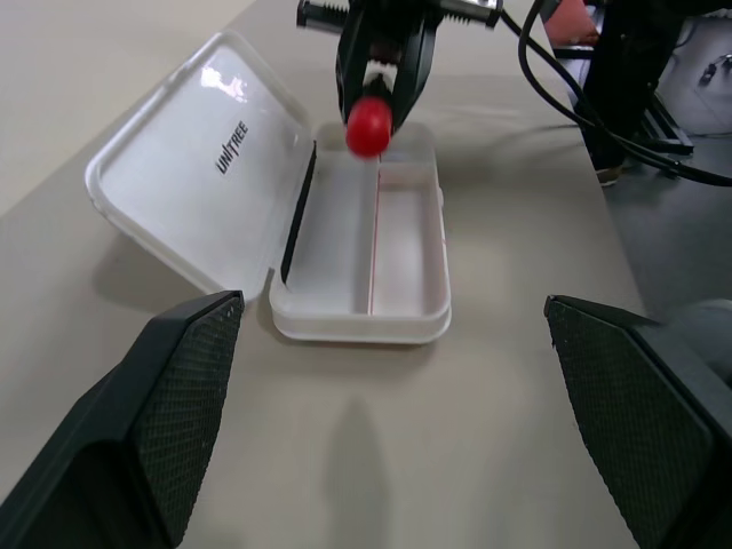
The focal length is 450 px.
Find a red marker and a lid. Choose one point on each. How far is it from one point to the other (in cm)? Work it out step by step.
Red marker: at (370, 119), depth ≈ 20.6 cm
Lid: at (199, 176), depth ≈ 21.8 cm
Gap across the image ≈ 8.6 cm
Depth gap = 21.8 - 20.6 = 1.2 cm
Total distance = √(gap across the image² + depth gap²) = √(8.6² + 1.2²) = 8.7 cm
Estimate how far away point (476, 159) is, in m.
0.32
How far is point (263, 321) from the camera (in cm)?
22.0
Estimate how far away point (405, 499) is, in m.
0.16
